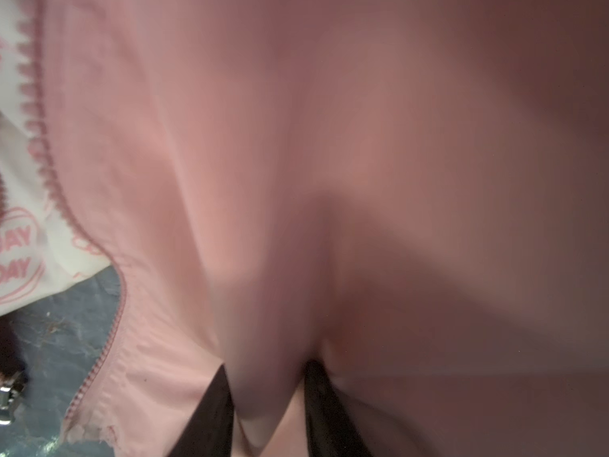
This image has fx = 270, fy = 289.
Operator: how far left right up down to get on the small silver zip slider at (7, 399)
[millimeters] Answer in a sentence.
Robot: The alignment correction needed for the small silver zip slider at (7, 399) in the tool frame is 154 mm left and 72 mm down.
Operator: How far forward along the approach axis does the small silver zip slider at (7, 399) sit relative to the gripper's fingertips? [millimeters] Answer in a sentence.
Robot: The remaining forward travel before the fingers are even with the small silver zip slider at (7, 399) is 40 mm.
